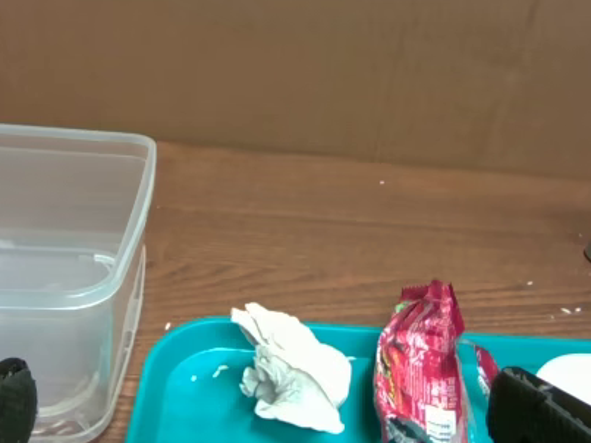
Does the camera see the spot at (506, 165) from a shorter distance than the spot at (530, 396)? (Y/N)
N
Compared with the spot at (27, 167), is the spot at (519, 57) closer to the camera? (Y/N)
N
How far is the spot at (420, 46) from where the picture was taken? No need to be exact. Spell it out.
Twenty-two inches
what is distance of the spot at (446, 206) to the camera
No need to be exact. Spell it out.
Twenty-two inches
What depth would a depth sensor at the camera report for the spot at (52, 21)? No need to be exact. Spell it out.
Twenty inches
Say how far the spot at (519, 57) is from the spot at (27, 167). No need to be exact. Spell it out.
Twenty-two inches
